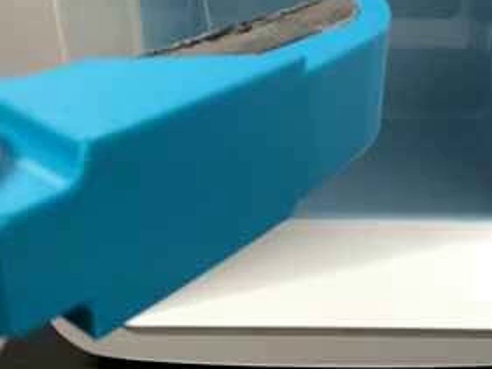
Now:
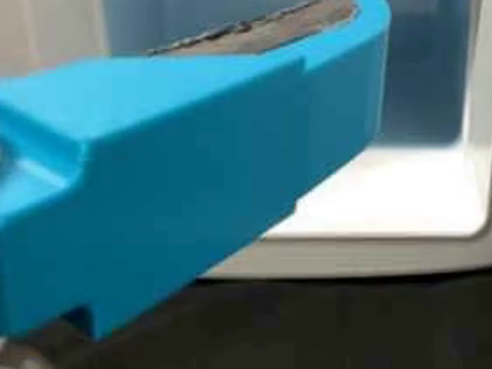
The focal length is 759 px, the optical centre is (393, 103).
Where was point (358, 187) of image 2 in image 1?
[412, 267]
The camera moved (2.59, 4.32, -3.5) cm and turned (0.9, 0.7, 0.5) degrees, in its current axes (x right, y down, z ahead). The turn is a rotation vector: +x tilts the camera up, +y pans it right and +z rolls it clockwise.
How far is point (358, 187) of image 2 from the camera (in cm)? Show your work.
In image 1: (412, 267)
Lens distortion: small
Corrected for the turn = (412, 267) rotated by (-0.9, -0.7, -0.5) degrees = (404, 279)
Parallax in y = 279 - 187 = 92 px
Pixels from centre = 279 - 103 = 176 px
Depth = (focal length · move down - pixels from centre · move ahead) / parallax = (759 · 4.32 - 176 · (-3.5)) / 92 = (3278.88 - (-616)) / 92 = 3894.88 / 92 = 42.3 cm
